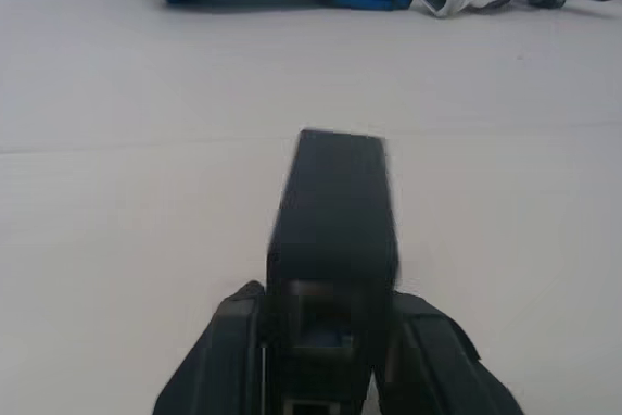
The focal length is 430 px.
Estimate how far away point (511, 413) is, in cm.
6.1
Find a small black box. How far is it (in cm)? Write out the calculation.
Position in the image: (332, 249)
Edges: (267, 287), (390, 301)
Size in the image = √((390 − 267)² + (301 − 287)²) = 124 px
Physical size ≈ 2.3 cm
Distance = focal length × physical size ÷ size in the image = 430 × 2.3 ÷ 124 = 8.0 cm
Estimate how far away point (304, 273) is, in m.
0.08
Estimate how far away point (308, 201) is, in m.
0.09
